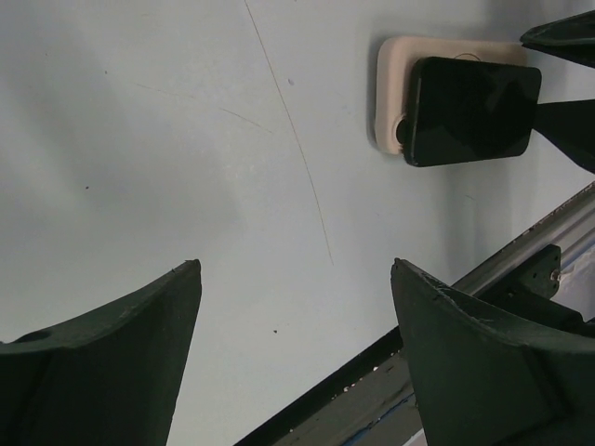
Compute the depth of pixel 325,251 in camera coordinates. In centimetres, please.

around 26.0 centimetres

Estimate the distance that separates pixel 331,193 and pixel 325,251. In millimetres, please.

around 42 millimetres

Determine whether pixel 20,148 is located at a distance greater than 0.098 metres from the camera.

yep

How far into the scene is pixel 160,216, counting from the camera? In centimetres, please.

around 19.8 centimetres

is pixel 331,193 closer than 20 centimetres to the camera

nope

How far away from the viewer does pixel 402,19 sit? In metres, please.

around 0.239 metres

